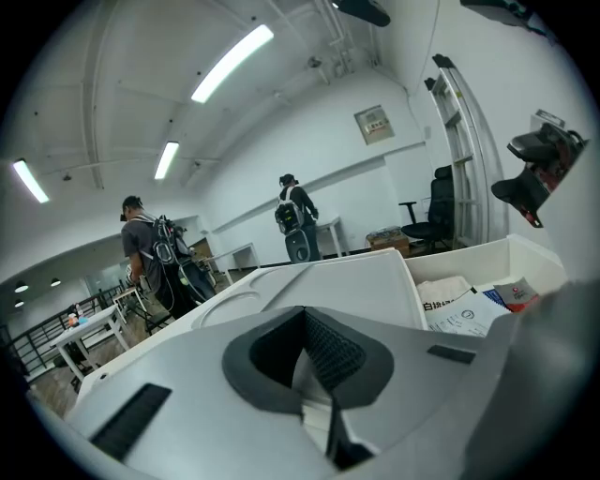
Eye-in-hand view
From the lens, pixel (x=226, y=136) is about 243.6 centimetres away.
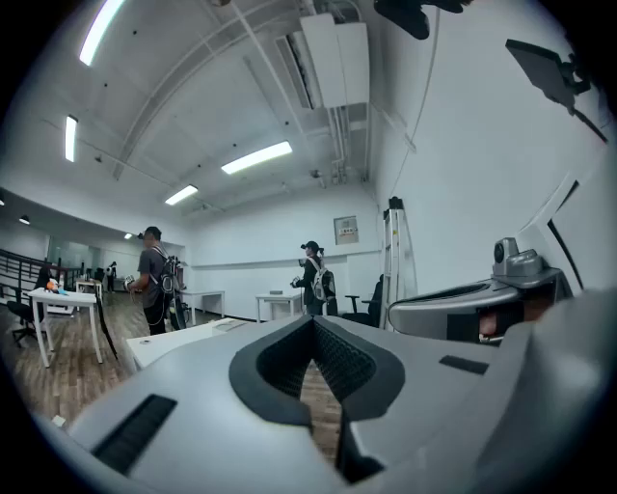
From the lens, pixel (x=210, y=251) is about 378.2 centimetres away.
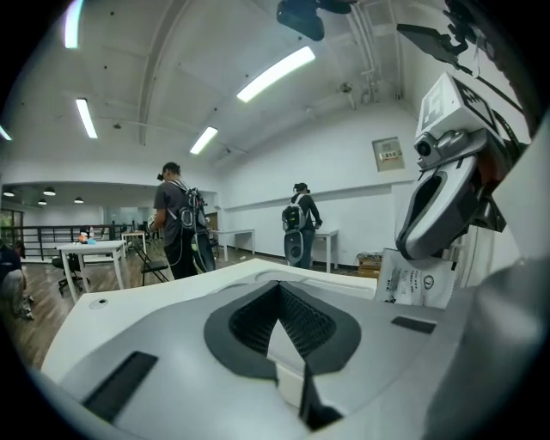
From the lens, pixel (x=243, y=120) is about 260.5 centimetres away.
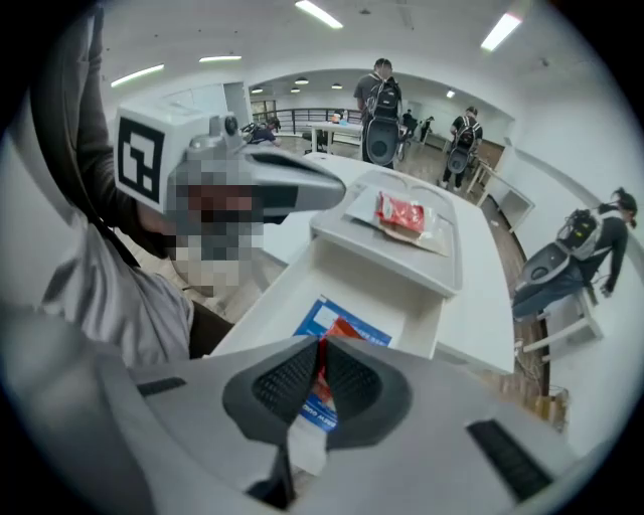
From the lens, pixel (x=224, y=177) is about 8.5 centimetres away.
